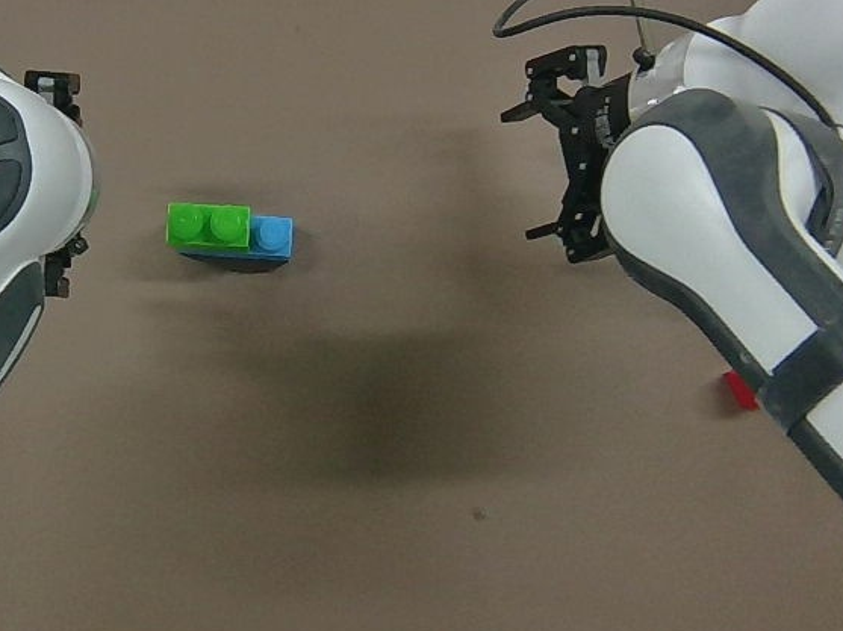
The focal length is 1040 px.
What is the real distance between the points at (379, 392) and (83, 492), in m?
0.253
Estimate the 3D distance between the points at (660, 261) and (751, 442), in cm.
43.3
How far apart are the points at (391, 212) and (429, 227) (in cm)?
3.4
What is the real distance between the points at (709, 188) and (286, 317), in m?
0.437
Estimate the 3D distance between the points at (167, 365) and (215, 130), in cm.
20.1
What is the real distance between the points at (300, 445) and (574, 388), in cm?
22.9
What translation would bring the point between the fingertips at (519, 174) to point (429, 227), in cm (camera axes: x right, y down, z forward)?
-6.3, 4.0, 5.3
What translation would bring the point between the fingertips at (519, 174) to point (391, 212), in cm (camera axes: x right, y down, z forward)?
-9.5, 2.7, 5.2
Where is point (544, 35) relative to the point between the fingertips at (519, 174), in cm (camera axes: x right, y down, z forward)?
3.7, -12.3, 7.1
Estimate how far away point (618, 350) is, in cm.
84.9
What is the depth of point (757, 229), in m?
0.449
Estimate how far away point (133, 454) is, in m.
0.841
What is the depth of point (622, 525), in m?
0.837
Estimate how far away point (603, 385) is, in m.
0.844
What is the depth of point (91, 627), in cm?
81.9
